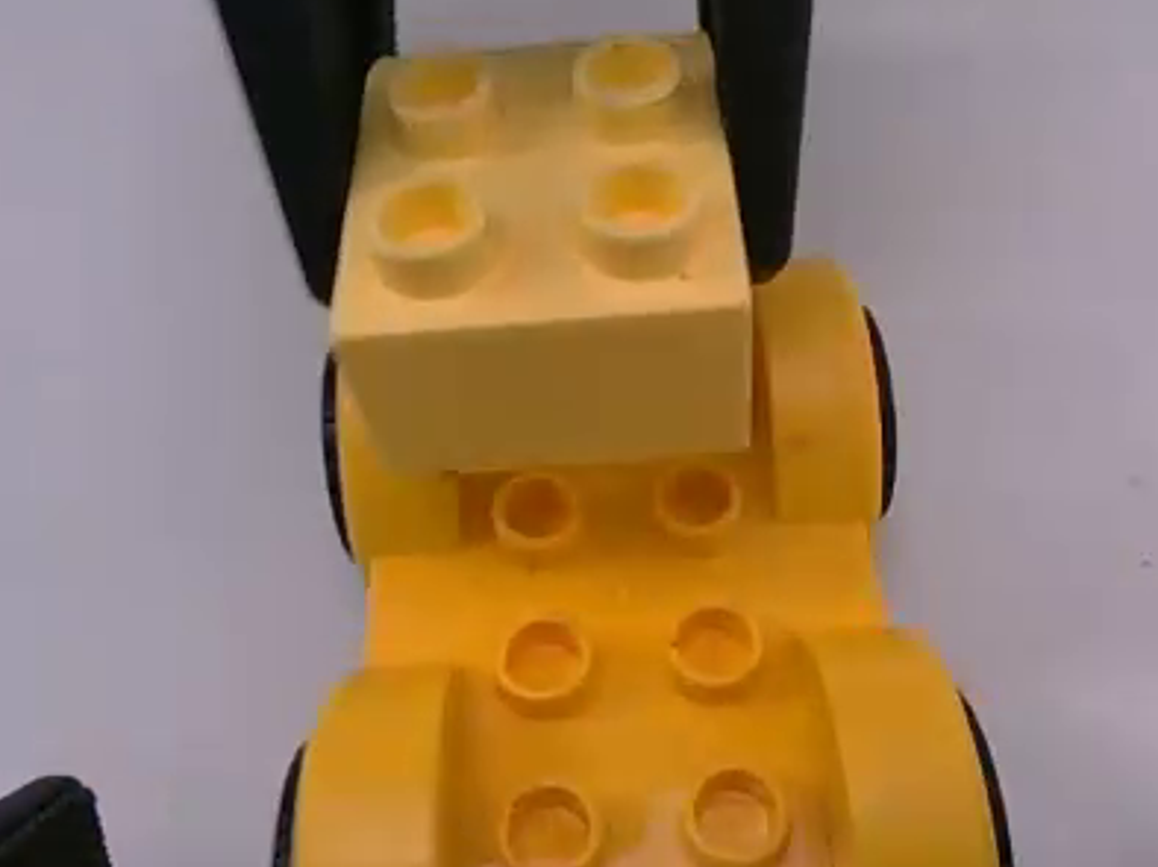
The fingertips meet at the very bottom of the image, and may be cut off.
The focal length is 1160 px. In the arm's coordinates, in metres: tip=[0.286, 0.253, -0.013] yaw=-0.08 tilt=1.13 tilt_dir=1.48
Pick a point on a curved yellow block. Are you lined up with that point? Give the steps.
Curved yellow block: pixel (912, 818)
Where the gripper would land if it went straight down: (658, 849)
Error right in the image: about 0.019 m
Error up in the image: about 0.000 m
Image right, in the arm's axes = (cos(yaw), sin(yaw)) = (cos(-0.08), sin(-0.08)) = (0.997, -0.080)
Image up, in the arm's axes = (-sin(yaw), cos(yaw)) = (0.080, 0.997)
Move = error right * image right + error up * image up = 0.019 * (0.997, -0.080) + 0.000 * (0.080, 0.997) = (0.019, -0.002) m
Goal = tip + move = (0.286, 0.253) + (0.019, -0.002) = (0.305, 0.251) m
Distance to move = sqrt(0.019^2 + (-0.002)^2) = 0.019 m
Lined up (within 0.02 m)? 0.019 < 0.02, so yes
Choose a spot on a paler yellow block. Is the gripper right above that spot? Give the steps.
Paler yellow block: pixel (545, 280)
Where the gripper would land if it went straight down: (658, 849)
Error right in the image: about -0.009 m
Error up in the image: about 0.033 m
Image right, in the arm's axes = (cos(yaw), sin(yaw)) = (cos(-0.08), sin(-0.08)) = (0.997, -0.080)
Image up, in the arm's axes = (-sin(yaw), cos(yaw)) = (0.080, 0.997)
Move = error right * image right + error up * image up = -0.009 * (0.997, -0.080) + 0.033 * (0.080, 0.997) = (-0.006, 0.034) m
Goal = tip + move = (0.286, 0.253) + (-0.006, 0.034) = (0.280, 0.287) m
Distance to move = sqrt((-0.006)^2 + 0.034^2) = 0.035 m
Lined up (within 0.02 m)? 0.035 >= 0.02, so no
